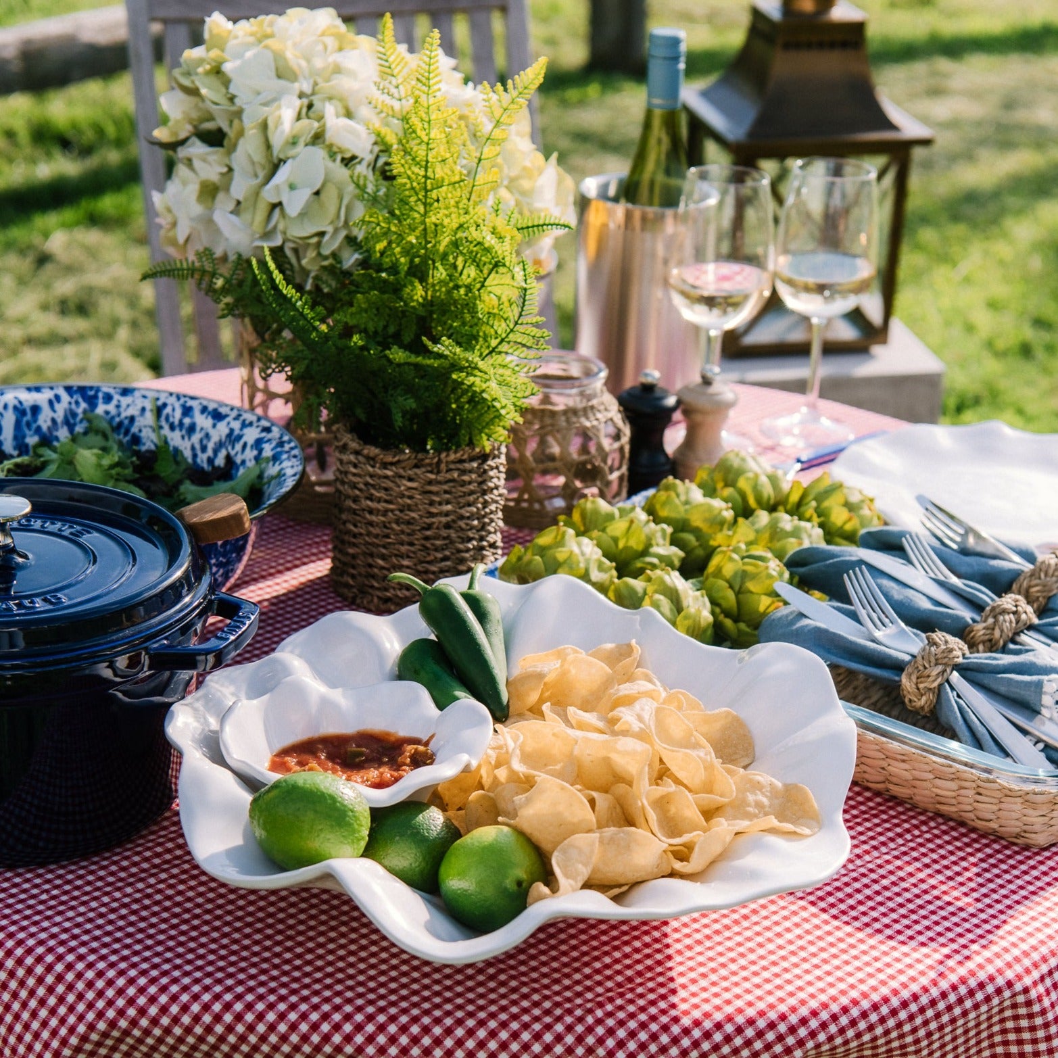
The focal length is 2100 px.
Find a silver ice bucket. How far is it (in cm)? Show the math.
Position in the image: (629, 289)
Edges: (603, 175), (668, 389)
Size in pixels = sqrt((668 - 603)^2 + (389 - 175)^2) = 224 px
Physical size ≈ 18.6 cm
Distance = focal length * physical size / size in pixels = 2100 * 18.6 / 224 = 174.4 cm
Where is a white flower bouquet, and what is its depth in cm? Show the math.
Position in the image: (307, 144)
Edges: (157, 131), (570, 179)
Size in pixels = sqrt((570 - 157)^2 + (179 - 131)^2) = 416 px
Physical size ≈ 29.6 cm
Distance = focal length * physical size / size in pixels = 2100 * 29.6 / 416 = 149.4 cm
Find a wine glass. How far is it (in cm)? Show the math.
Position in the image: (824, 270)
Edges: (803, 443), (837, 157)
Size in pixels = sqrt((837 - 803)^2 + (443 - 157)^2) = 288 px
Physical size ≈ 23.7 cm
Distance = focal length * physical size / size in pixels = 2100 * 23.7 / 288 = 172.8 cm
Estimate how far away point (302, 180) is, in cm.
146.5
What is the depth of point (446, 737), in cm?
124.4
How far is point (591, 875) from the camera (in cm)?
117.7
